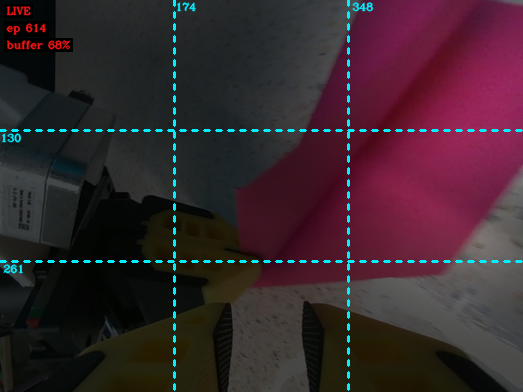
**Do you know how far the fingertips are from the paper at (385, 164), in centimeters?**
The straight-line distance between the gripper tips and the paper at (385, 164) is 9.0 centimetres.

